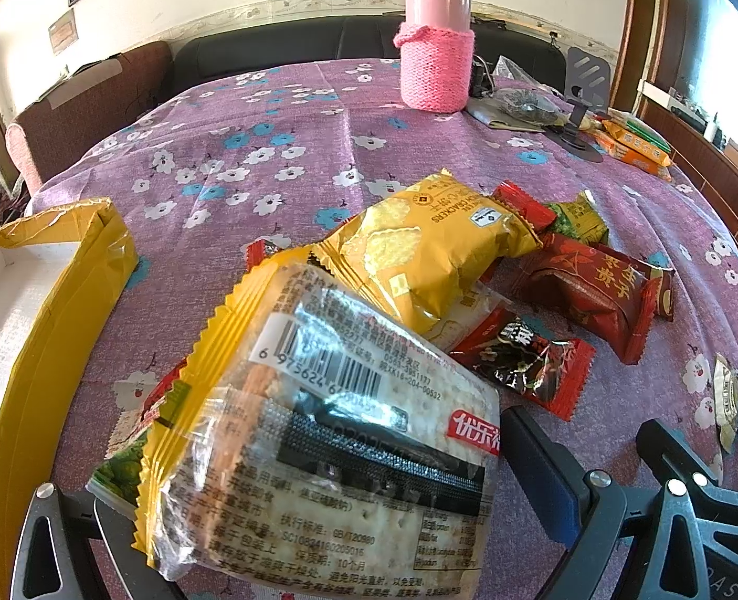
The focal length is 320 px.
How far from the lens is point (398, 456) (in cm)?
6.4

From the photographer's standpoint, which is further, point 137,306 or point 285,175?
point 285,175

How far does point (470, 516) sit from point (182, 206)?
23.9cm

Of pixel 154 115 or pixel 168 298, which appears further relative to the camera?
pixel 154 115

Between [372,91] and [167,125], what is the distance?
10.78 inches

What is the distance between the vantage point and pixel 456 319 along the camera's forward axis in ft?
0.40

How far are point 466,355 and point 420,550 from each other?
0.251ft

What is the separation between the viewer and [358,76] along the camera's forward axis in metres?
0.40

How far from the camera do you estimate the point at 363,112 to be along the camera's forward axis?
0.896ft

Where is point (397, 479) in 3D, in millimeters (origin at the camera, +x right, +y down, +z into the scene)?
(6, 38, 61)

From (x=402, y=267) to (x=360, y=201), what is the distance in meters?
0.09

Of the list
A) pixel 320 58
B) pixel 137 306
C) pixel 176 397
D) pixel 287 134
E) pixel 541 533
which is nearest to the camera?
pixel 176 397

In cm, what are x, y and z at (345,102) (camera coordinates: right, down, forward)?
(-2.6, -23.2, 32.9)

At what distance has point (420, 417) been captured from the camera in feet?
0.24

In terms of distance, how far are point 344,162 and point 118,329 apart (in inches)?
7.07

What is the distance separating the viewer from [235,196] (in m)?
0.20

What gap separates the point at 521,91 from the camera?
11.28 inches

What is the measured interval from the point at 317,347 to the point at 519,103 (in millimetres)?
367

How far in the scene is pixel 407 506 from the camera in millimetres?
60

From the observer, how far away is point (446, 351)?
0.12 metres

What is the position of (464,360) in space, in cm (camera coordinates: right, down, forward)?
(3.7, 2.3, 11.9)

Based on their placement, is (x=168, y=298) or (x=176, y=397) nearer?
(x=176, y=397)

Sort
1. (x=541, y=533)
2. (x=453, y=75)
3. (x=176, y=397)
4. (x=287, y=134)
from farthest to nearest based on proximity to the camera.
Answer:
(x=453, y=75) > (x=287, y=134) > (x=541, y=533) > (x=176, y=397)
